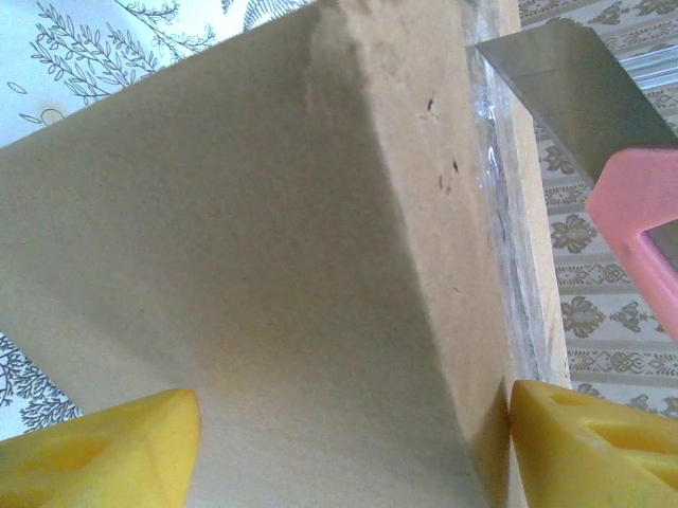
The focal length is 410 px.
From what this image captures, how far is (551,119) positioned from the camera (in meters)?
0.090

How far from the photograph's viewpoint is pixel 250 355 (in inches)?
2.93

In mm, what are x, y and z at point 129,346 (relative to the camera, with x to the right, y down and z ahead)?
(-53, 23, 102)

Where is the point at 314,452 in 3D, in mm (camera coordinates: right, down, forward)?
(-6, 41, 86)

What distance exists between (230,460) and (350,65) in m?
0.105

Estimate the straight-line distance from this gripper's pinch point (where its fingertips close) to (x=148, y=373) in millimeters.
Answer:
53

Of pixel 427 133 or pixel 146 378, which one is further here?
pixel 146 378

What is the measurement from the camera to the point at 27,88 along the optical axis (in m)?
0.158

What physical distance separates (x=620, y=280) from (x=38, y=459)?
0.775 metres

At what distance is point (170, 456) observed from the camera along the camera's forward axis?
0.080m

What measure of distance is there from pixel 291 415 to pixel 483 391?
3.7 cm

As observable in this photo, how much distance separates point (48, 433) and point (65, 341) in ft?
0.197

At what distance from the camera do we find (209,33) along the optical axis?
0.240 metres

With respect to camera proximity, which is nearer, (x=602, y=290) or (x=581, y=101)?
(x=581, y=101)

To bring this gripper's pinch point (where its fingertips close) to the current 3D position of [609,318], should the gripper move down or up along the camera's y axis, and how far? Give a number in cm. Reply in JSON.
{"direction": "down", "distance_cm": 6.8}

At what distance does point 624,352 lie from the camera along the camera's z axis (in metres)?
0.643

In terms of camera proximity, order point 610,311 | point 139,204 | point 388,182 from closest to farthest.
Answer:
1. point 388,182
2. point 139,204
3. point 610,311

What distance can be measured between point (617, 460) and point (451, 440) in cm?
2.3

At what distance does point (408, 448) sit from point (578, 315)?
726mm

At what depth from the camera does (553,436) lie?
0.237ft

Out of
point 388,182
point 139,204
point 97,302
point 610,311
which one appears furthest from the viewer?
point 610,311

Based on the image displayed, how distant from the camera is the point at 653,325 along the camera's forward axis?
63.0cm

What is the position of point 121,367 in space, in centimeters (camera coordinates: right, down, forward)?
(-6.1, 3.1, 11.4)

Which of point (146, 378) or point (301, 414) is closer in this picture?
point (301, 414)

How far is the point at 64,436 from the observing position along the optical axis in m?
0.071

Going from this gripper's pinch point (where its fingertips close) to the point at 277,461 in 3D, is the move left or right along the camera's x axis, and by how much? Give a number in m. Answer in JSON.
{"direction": "left", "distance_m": 0.017}

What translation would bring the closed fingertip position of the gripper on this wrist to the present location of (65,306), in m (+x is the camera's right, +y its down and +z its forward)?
(-0.075, -0.021, 0.014)
